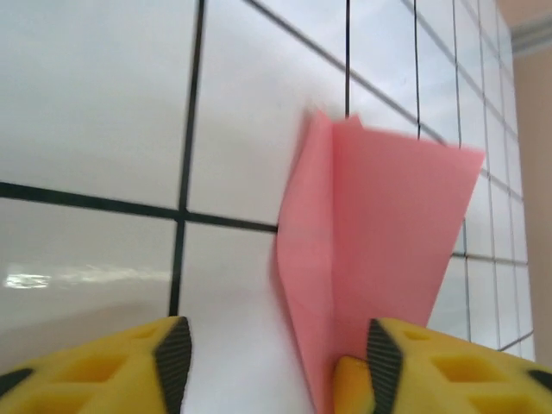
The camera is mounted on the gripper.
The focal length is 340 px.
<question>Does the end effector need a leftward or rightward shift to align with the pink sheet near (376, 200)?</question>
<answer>right</answer>
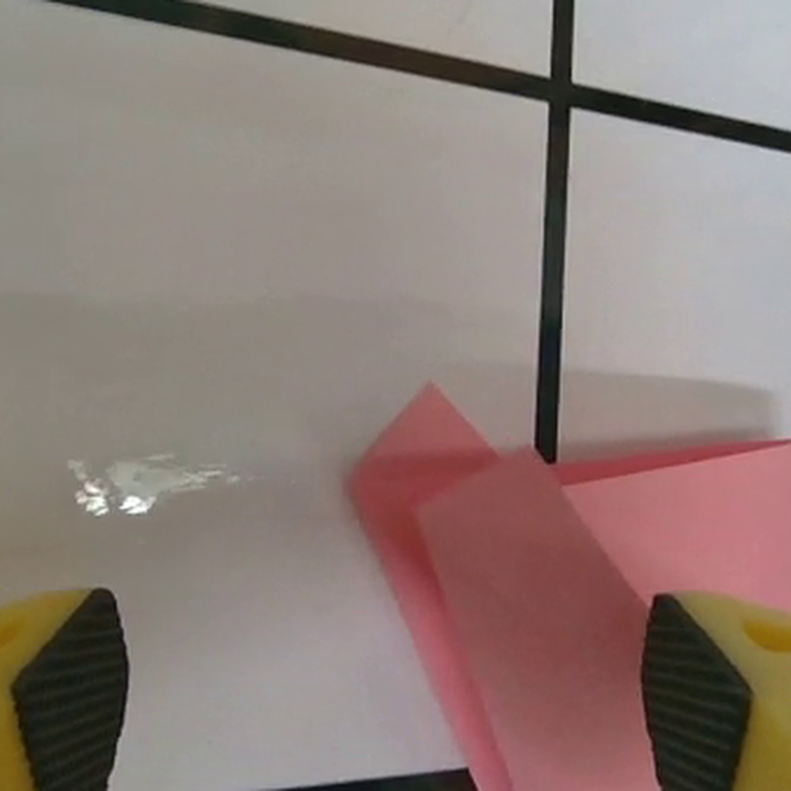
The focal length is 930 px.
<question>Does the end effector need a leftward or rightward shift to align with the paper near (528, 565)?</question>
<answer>right</answer>
